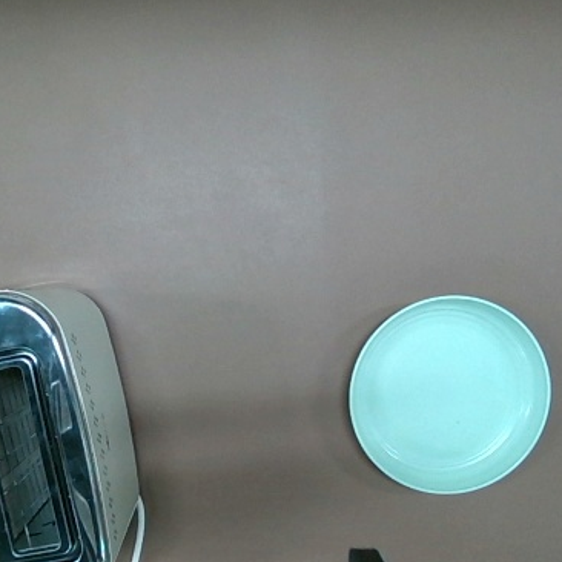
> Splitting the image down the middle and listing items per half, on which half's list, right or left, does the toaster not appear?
right
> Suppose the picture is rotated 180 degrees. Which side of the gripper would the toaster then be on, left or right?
right
